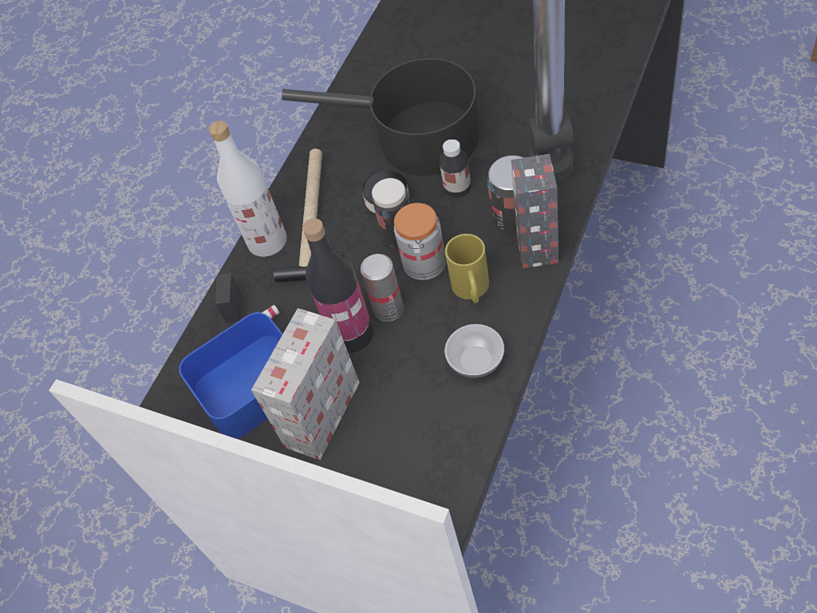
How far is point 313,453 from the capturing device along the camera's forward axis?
59.21 inches

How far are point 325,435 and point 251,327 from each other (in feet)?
0.812

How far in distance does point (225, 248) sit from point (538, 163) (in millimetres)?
1354

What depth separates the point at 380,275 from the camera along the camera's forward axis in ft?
5.044

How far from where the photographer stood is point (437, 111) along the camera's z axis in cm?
190.4

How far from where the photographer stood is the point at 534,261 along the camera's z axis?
1654 millimetres

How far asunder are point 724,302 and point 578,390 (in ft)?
1.428

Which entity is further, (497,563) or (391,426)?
(497,563)

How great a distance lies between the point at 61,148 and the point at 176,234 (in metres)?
0.579

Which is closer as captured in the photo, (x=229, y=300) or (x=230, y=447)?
(x=230, y=447)

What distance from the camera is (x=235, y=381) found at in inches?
63.82

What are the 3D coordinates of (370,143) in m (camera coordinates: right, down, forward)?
(-0.075, -0.324, 1.887)

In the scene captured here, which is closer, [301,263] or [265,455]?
[265,455]

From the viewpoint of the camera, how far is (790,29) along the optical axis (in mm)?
2827

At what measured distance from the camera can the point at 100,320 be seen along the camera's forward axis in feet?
8.512

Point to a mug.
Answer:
[470, 274]

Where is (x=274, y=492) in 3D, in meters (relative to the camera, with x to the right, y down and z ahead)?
(-0.197, 0.272, 1.396)

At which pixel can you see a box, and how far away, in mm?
[535,210], 1539 mm

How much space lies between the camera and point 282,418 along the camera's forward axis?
142.8cm
